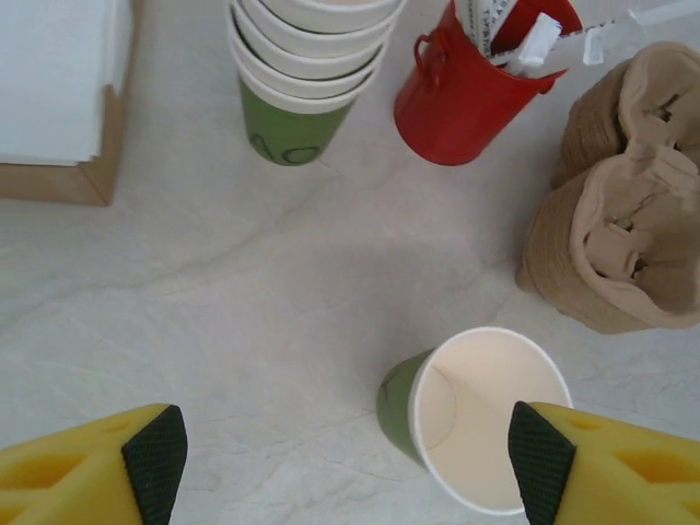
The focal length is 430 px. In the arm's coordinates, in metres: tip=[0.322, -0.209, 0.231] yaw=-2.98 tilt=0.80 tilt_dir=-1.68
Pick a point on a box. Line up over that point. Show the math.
Box: pixel (85, 183)
Spot straight below the gripper: (263, 410)
Offset right in the image ≈ -0.119 m
Offset up in the image ≈ 0.136 m
Image right, in the arm's axes = (cos(yaw), sin(yaw)) = (cos(-2.98), sin(-2.98)) = (-0.987, -0.161)
Image up, in the arm's axes = (-sin(yaw), cos(yaw)) = (0.161, -0.987)
Move = offset right × image right + offset up × image up = -0.119 × (-0.987, -0.161) + 0.136 × (0.161, -0.987) = (0.139, -0.115) m
Target = tip + move = (0.322, -0.209) + (0.139, -0.115) = (0.461, -0.324) m
Length of the move = √(0.139² + (-0.115)²) = 0.180 m
Lined up before moving (within 0.02 m)? 0.180 ≥ 0.02, so no
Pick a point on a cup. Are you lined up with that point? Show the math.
Cup: pixel (445, 401)
Spot straight below the gripper: (263, 410)
Offset right in the image ≈ 0.133 m
Offset up in the image ≈ 0.005 m
Image right, in the arm's axes = (cos(yaw), sin(yaw)) = (cos(-2.98), sin(-2.98)) = (-0.987, -0.161)
Image up, in the arm's axes = (-sin(yaw), cos(yaw)) = (0.161, -0.987)
Move = offset right × image right + offset up × image up = 0.133 × (-0.987, -0.161) + 0.005 × (0.161, -0.987) = (-0.130, -0.026) m
Target = tip + move = (0.322, -0.209) + (-0.130, -0.026) = (0.192, -0.235) m
Length of the move = √((-0.130)² + (-0.026)²) = 0.133 m
Lined up (within 0.02 m)? 0.133 ≥ 0.02, so no
